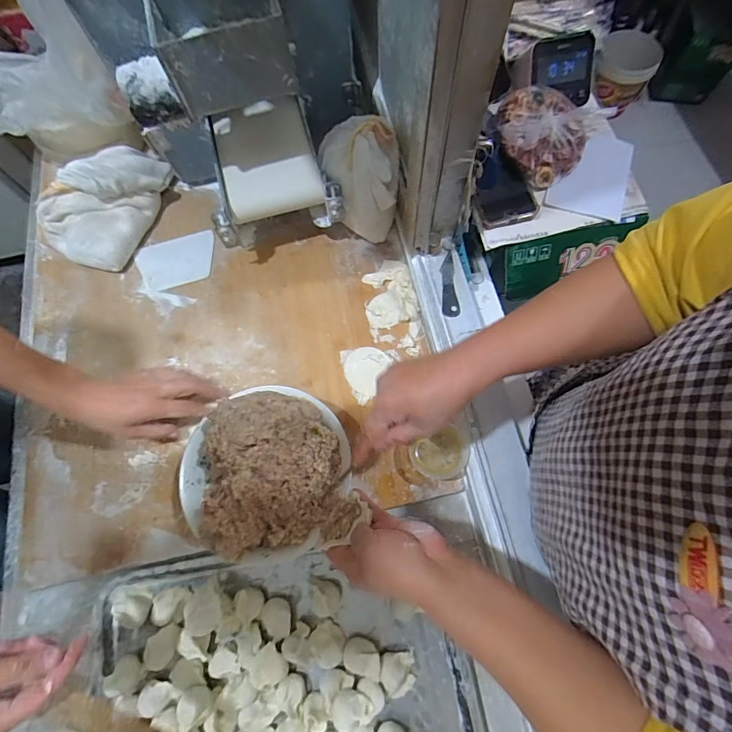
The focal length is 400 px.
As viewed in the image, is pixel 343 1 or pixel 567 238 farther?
pixel 567 238

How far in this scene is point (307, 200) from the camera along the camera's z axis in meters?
0.561

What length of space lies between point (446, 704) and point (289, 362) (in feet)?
1.479

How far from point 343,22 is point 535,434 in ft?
1.863

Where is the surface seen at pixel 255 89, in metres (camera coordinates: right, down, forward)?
(-0.126, -0.315, 0.457)

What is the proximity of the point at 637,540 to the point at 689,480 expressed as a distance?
51 mm

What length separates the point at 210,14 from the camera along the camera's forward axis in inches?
17.63

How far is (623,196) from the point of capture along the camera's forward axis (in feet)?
1.885

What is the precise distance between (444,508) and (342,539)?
16.8 cm

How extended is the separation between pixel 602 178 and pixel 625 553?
546 mm

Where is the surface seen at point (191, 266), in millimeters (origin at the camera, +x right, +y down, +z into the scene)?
(-273, -156, 627)

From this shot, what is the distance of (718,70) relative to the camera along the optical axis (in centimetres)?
154.4

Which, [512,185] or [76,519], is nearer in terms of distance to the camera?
[76,519]

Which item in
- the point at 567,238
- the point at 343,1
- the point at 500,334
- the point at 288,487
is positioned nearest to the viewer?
the point at 500,334

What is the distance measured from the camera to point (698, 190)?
5.593 feet

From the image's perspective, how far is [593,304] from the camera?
33.8 centimetres

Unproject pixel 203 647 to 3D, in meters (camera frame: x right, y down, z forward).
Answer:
(-0.184, 0.320, 0.456)

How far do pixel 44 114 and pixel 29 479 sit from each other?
21.31 inches

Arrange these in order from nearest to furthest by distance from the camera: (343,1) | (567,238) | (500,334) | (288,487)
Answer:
(500,334) → (288,487) → (343,1) → (567,238)

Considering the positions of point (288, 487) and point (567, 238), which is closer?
point (288, 487)

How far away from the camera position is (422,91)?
0.365 m

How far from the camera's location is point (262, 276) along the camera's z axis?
618mm

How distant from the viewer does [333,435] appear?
47.1 centimetres
